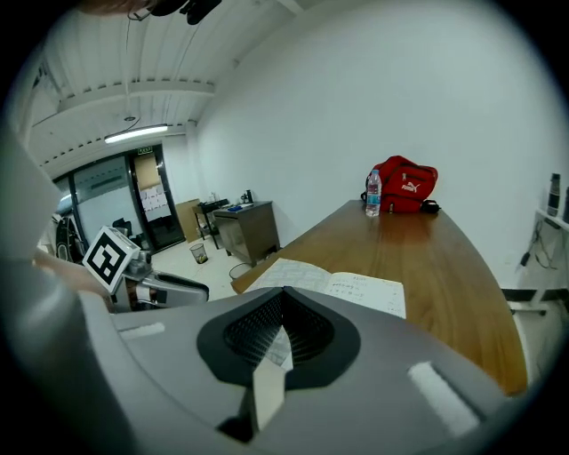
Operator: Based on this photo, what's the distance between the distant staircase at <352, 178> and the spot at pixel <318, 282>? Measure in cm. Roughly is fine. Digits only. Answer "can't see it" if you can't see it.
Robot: can't see it
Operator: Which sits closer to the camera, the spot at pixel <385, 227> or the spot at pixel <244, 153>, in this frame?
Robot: spot at pixel <385, 227>
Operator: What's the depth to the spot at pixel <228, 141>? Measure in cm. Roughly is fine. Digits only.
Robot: 167
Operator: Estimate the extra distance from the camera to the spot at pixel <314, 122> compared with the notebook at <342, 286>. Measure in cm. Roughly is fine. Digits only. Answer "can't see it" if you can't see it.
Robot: 65
